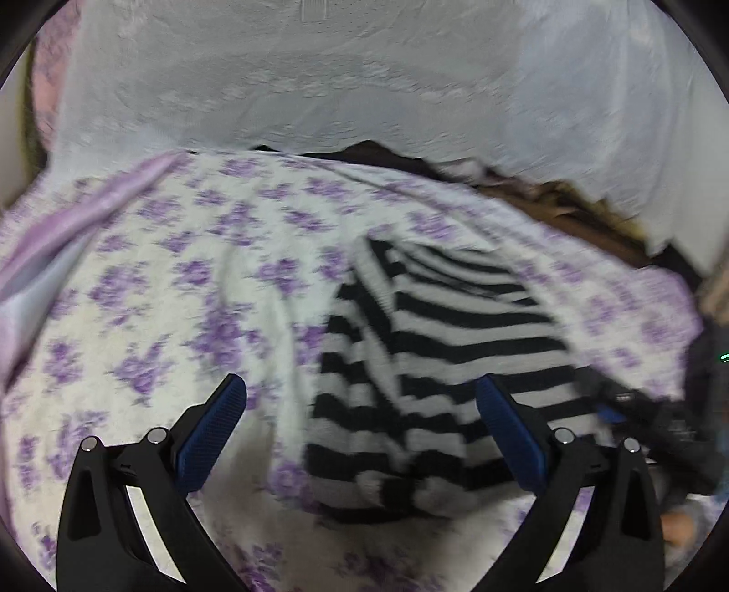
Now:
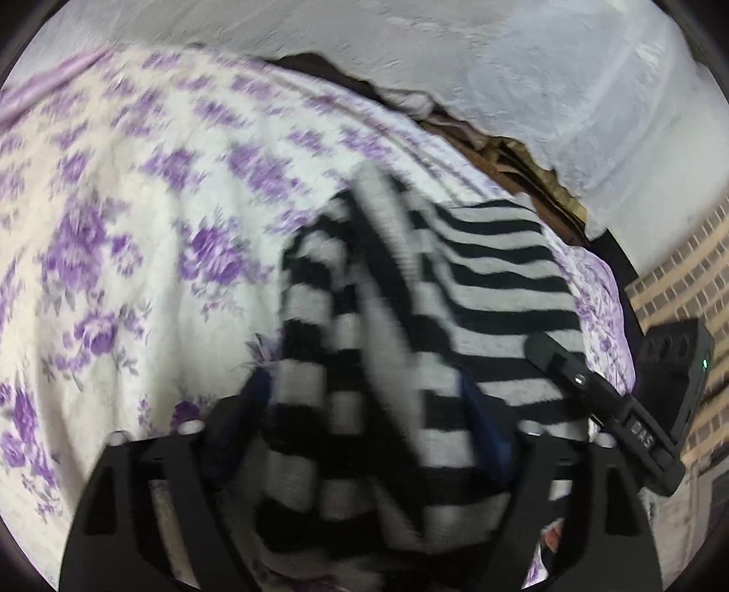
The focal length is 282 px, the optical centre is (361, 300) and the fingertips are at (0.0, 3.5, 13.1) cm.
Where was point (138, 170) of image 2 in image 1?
[252, 275]
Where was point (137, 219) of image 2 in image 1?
[262, 316]
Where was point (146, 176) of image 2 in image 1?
[260, 280]
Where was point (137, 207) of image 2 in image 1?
[259, 306]
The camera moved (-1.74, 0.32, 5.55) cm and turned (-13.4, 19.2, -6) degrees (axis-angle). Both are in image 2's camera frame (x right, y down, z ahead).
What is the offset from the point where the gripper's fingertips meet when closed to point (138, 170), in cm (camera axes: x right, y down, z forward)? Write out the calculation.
In image 1: (252, 275)
Lens distortion: too large to triangulate
Estimated depth ≈ 12.3 cm
Right of the camera ≈ -14.4 cm
Down from the camera ≈ -8.4 cm
From the fingertips = (right, down, depth) − fingertips = (-14.4, -8.4, 12.3) − (0.0, 3.5, 13.1) = (-14.4, -11.9, -0.8) cm
Between the fingers? no
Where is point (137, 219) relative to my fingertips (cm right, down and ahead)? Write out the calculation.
In image 1: (262, 316)
Lens distortion: too large to triangulate
Estimated depth ≈ 11.2 cm
Right of the camera ≈ -12.2 cm
Down from the camera ≈ -4.4 cm
From the fingertips = (right, down, depth) − fingertips = (-12.2, -4.4, 11.2) − (0.0, 3.5, 13.1) = (-12.2, -7.9, -1.9) cm
Between the fingers? no
